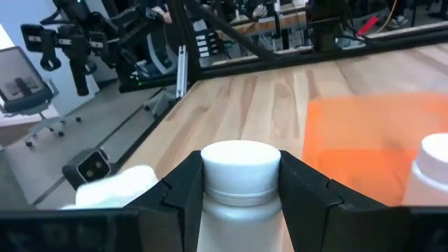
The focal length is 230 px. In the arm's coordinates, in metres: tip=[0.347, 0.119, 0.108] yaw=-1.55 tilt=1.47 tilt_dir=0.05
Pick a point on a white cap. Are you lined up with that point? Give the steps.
White cap: at (240, 183)
Going straight down, the gripper lands at: (243, 164)
Offset right in the image ≈ -0.002 m
Offset up in the image ≈ -0.018 m
Image right, in the arm's axes = (cos(yaw), sin(yaw)) = (cos(-1.55), sin(-1.55)) = (0.021, -1.000)
Image up, in the arm's axes = (-sin(yaw), cos(yaw)) = (1.000, 0.021)
Move = offset right × image right + offset up × image up = -0.002 × (0.021, -1.000) + (-0.018) × (1.000, 0.021) = (-0.018, 0.002) m
Target = tip + move = (0.347, 0.119) + (-0.018, 0.002) = (0.329, 0.121) m
Distance to move = √((-0.018)² + 0.002²) = 0.018 m
Lined up (within 0.02 m)? 0.018 < 0.02, so yes
